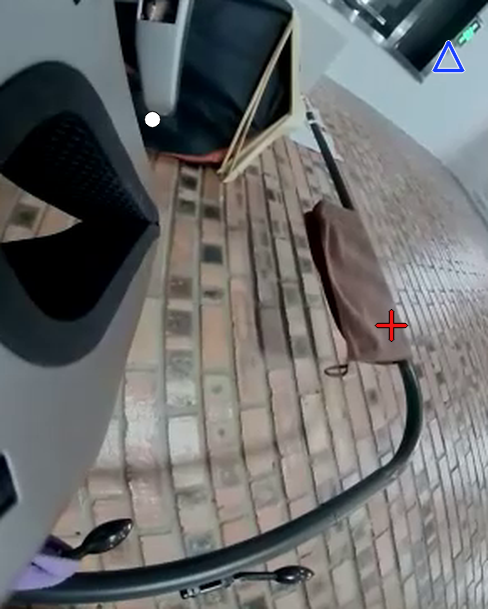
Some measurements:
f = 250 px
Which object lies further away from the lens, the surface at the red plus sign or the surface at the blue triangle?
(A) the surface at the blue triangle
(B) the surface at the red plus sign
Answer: (A) the surface at the blue triangle
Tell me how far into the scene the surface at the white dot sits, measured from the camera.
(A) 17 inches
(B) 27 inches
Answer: (A) 17 inches
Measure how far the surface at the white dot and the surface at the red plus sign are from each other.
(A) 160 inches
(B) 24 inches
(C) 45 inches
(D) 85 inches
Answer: (B) 24 inches
